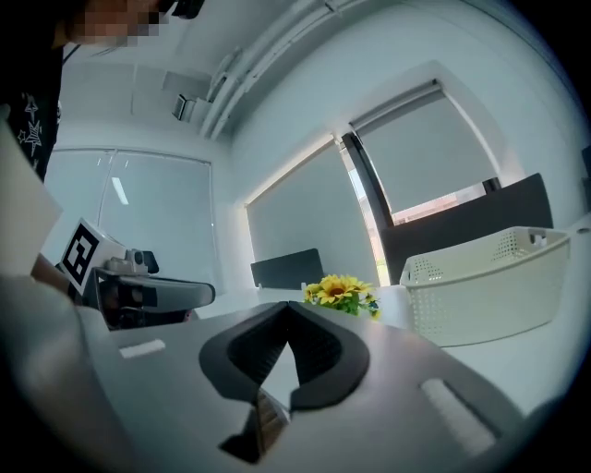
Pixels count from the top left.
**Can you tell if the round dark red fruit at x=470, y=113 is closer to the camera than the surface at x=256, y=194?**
I can't answer that: there isn't a round dark red fruit in the photo.

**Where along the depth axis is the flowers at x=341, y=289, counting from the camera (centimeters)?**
~29.3 cm

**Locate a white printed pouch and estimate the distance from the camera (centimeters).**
I don't see a white printed pouch.

